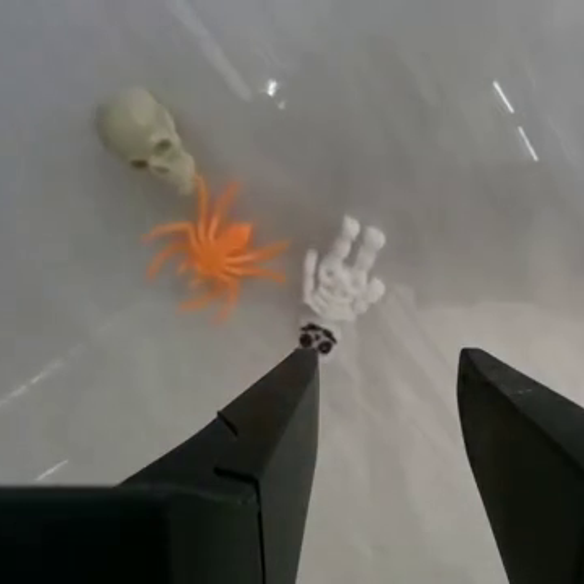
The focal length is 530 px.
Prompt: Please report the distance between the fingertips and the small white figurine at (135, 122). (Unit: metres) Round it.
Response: 0.08 metres.

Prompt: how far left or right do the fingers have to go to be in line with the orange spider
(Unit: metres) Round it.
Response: Left: 0.04 metres.

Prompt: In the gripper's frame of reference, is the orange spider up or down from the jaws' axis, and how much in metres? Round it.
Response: Up: 0.02 metres.

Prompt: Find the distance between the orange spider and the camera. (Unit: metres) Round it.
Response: 0.13 metres.

